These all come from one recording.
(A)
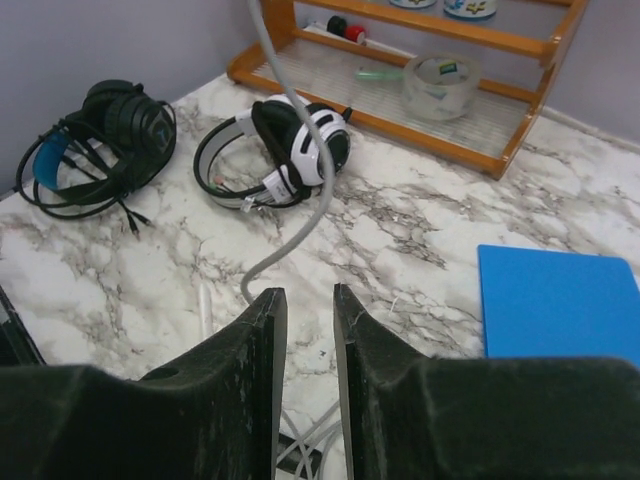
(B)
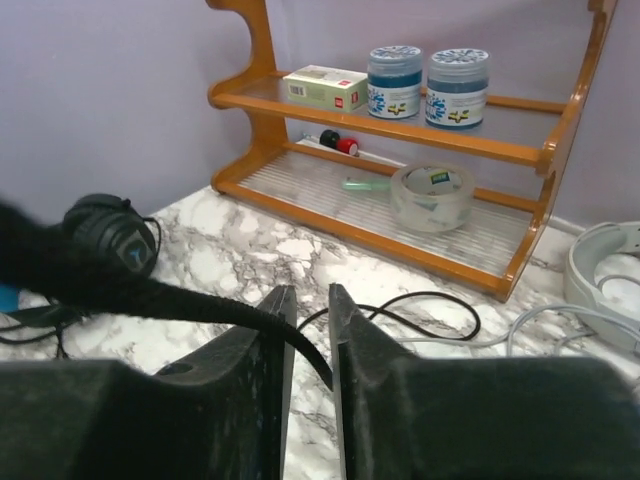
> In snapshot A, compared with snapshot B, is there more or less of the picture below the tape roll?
More
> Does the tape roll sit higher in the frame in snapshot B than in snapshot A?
No
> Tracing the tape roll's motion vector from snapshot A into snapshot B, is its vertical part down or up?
Down
